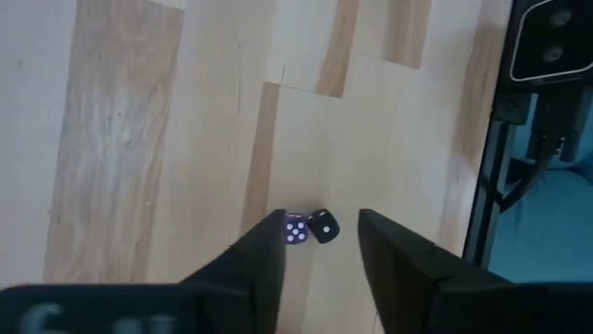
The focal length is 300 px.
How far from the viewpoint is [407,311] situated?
0.07 metres

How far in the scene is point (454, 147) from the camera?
0.600 ft

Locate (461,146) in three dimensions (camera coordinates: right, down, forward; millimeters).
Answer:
(101, -15, 184)

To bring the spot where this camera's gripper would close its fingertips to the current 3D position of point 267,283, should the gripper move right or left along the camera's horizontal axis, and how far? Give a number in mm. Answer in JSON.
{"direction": "left", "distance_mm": 17}

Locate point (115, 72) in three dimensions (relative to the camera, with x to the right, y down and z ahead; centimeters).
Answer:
(-8.7, -4.6, 14.1)

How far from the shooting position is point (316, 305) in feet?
0.57

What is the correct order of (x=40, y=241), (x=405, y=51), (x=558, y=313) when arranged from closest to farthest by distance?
(x=558, y=313)
(x=40, y=241)
(x=405, y=51)

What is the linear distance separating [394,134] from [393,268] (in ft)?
0.36

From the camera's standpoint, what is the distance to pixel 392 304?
0.08 metres

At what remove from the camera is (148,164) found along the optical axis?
148 mm

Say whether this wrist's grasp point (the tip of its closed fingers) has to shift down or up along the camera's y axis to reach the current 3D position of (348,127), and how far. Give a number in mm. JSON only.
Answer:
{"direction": "up", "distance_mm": 43}

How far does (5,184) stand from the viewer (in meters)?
0.14

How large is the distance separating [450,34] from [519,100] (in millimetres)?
57

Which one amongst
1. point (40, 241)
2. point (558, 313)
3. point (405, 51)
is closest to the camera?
point (558, 313)

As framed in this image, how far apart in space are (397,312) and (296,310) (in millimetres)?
109

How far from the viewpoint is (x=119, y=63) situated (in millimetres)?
141

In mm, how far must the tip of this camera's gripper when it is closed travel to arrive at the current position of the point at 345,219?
65

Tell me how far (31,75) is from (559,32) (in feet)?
0.84

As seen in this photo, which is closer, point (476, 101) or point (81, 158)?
point (81, 158)

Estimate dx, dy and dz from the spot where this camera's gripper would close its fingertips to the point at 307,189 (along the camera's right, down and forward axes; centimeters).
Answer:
(-0.5, -0.8, 5.6)

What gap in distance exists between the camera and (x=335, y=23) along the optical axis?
0.16 metres

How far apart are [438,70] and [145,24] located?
0.16 m

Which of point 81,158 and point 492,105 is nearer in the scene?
point 81,158

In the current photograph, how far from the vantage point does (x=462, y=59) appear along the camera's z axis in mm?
179

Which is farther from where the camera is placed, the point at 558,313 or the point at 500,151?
the point at 500,151

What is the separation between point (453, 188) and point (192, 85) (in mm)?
163

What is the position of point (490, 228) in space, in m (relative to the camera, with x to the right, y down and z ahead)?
(0.125, 0.038, 0.193)
